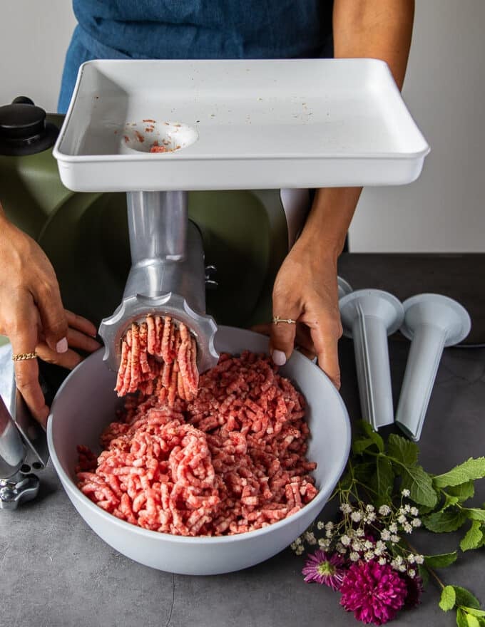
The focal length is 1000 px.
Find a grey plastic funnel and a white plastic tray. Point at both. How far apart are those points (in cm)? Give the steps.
Grey plastic funnel: at (426, 353), depth: about 104.7 cm
White plastic tray: at (236, 125), depth: about 77.4 cm
Difference in the image plane: about 27.1 cm
Depth difference = 104.7 - 77.4 = 27.3 cm
Total distance = sqrt(difference in the image plane^2 + depth difference^2) = sqrt(27.1^2 + 27.3^2) = 38.5 cm
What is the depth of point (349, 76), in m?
0.810
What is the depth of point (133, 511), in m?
0.810
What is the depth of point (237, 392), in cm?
91.8
